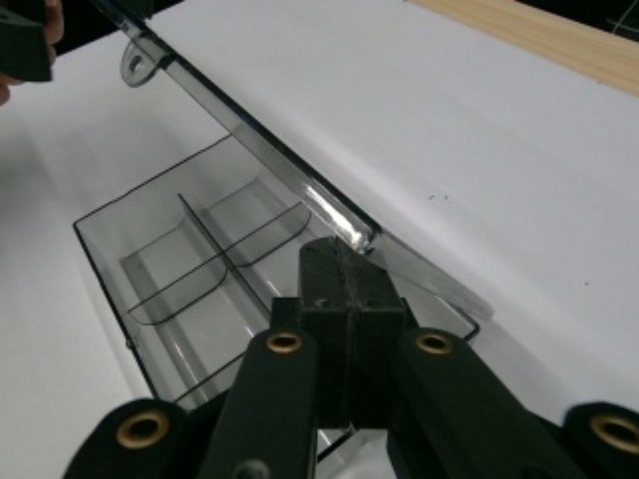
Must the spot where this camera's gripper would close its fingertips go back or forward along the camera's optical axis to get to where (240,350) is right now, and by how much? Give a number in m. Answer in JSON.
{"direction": "forward", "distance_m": 0.113}

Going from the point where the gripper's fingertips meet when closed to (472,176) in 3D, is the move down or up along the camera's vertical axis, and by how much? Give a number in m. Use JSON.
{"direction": "up", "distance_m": 0.047}

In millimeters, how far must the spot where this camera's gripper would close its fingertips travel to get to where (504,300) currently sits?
155

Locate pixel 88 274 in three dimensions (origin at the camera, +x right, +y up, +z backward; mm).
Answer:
(-149, -23, -270)

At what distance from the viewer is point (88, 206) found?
0.309 m

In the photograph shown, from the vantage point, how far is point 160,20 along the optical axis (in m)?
0.477

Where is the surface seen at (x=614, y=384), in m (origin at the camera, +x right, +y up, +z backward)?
(0.132, -0.065, -0.204)

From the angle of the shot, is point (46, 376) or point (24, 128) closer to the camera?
point (46, 376)

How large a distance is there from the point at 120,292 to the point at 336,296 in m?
0.217

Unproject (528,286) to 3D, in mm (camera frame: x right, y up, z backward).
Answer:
(109, -25, -237)

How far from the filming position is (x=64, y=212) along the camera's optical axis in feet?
1.011

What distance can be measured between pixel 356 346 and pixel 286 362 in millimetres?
17

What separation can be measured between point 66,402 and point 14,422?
28mm

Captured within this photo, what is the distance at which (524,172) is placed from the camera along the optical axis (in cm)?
28.5

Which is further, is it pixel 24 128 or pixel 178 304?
pixel 24 128

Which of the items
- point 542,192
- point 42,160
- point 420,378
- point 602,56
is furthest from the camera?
point 602,56

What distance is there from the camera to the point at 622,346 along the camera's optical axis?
0.213m

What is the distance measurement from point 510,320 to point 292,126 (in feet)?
0.677

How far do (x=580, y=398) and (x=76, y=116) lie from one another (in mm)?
428

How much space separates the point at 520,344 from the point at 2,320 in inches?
11.72

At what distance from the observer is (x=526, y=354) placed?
0.706 feet

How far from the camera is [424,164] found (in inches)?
11.72

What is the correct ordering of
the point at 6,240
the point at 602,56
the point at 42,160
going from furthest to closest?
the point at 602,56
the point at 42,160
the point at 6,240

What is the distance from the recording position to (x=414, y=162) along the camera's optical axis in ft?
0.983

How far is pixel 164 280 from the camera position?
259 mm

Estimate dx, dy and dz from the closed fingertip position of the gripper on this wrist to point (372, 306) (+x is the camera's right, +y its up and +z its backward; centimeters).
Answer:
(0.8, -0.5, 3.5)
